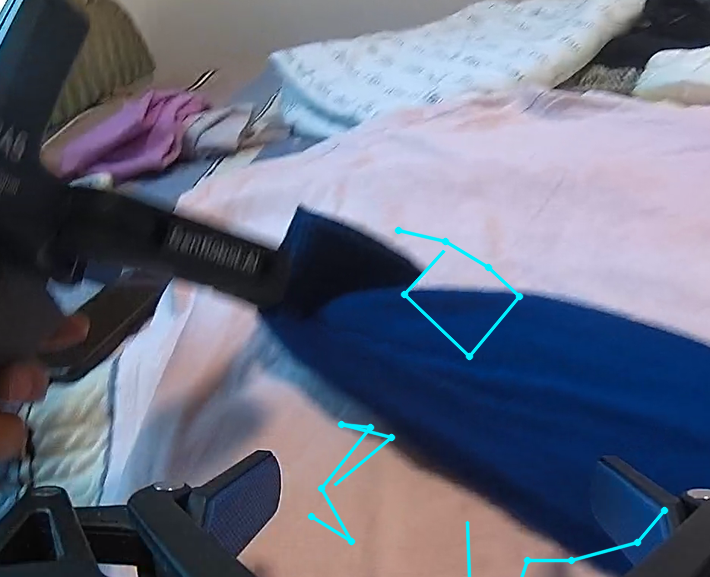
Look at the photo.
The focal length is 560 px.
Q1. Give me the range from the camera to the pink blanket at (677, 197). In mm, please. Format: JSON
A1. {"result_mm": 342}

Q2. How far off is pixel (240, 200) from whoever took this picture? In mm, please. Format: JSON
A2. {"result_mm": 417}

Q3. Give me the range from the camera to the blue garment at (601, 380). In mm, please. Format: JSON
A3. {"result_mm": 218}

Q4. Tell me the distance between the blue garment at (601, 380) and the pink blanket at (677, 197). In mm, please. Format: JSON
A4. {"result_mm": 199}

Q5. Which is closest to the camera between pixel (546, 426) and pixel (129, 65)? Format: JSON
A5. {"result": "pixel (546, 426)"}

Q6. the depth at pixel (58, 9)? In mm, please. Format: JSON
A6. {"result_mm": 141}

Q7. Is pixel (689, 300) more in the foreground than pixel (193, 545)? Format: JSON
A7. {"result": false}

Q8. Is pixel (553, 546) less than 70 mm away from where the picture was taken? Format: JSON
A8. {"result": false}

